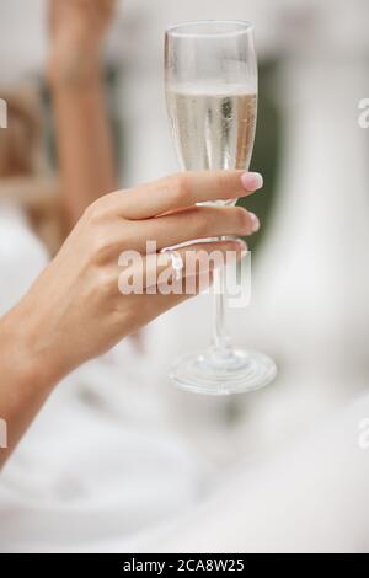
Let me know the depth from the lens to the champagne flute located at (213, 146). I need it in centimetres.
approx. 69.7 cm
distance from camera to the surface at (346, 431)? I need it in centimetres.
approx. 71.4 cm
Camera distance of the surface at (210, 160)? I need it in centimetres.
approx. 70.4 cm
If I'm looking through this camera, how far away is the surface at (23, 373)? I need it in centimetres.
approx. 72.3 cm
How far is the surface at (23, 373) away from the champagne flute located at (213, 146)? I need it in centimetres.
approx. 17.5 cm
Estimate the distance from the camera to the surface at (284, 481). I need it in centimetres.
approx. 70.0 cm
